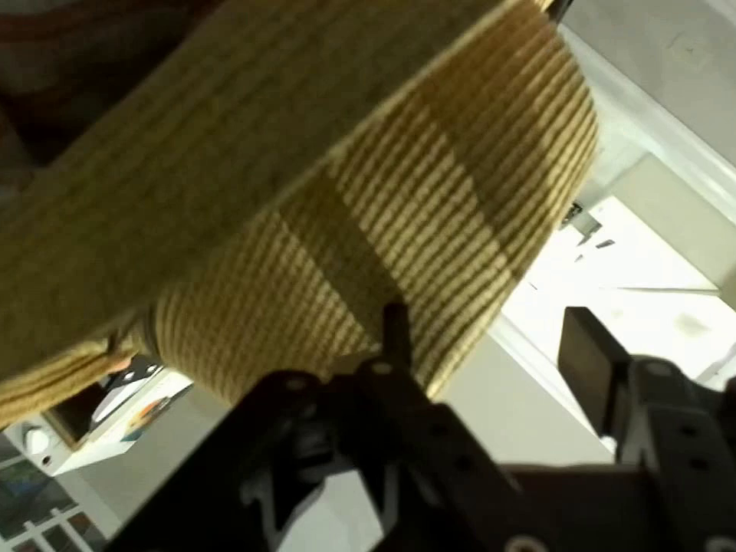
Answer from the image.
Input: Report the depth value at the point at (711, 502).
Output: Estimated at 0.076 m.
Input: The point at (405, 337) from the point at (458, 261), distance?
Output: My estimate is 0.032 m.
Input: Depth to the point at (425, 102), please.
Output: Roughly 0.161 m.
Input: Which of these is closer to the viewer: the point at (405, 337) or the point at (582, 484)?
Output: I'd say the point at (582, 484).
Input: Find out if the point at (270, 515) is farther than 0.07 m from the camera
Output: yes
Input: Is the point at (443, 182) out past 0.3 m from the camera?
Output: no
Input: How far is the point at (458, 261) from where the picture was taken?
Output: Around 0.162 m.
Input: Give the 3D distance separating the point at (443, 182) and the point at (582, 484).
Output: approx 0.094 m
